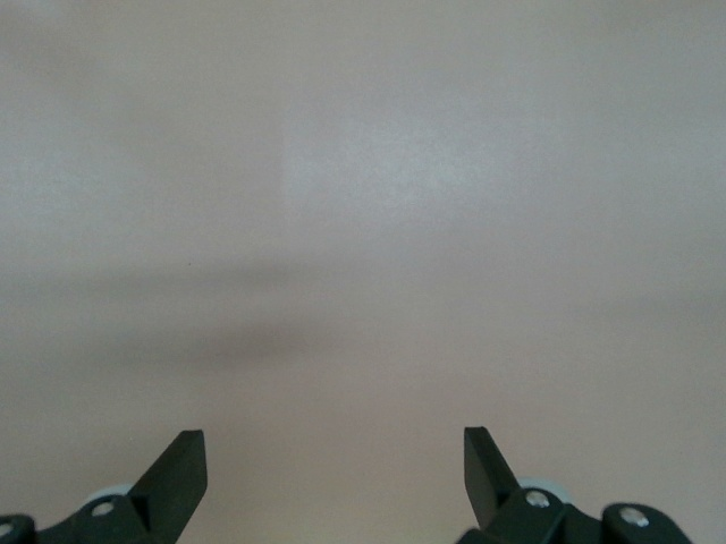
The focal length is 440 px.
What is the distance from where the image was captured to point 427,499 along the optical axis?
2.112 feet

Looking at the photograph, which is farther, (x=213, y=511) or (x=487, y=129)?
(x=213, y=511)

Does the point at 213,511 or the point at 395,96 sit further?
the point at 213,511

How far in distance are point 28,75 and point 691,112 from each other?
0.860 m

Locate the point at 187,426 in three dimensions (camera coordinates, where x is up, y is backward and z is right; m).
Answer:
(-0.211, -0.603, -0.246)

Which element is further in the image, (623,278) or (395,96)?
(623,278)

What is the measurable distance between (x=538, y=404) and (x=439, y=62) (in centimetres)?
49.4

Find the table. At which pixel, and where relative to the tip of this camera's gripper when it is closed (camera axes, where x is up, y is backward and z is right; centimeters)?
(335, 442), offset (-18.0, -45.8, -3.3)

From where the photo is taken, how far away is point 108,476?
0.603m

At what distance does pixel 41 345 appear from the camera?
22.68 inches

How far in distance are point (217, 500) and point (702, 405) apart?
729mm

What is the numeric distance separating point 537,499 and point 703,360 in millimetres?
714

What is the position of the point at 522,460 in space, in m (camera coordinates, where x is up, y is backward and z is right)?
(-0.277, -0.646, 0.232)

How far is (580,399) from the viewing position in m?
0.640

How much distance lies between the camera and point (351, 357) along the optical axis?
1.993ft

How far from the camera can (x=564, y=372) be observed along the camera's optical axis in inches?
24.90

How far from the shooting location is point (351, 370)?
24.01 inches

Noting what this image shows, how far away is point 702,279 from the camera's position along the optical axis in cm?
62.7
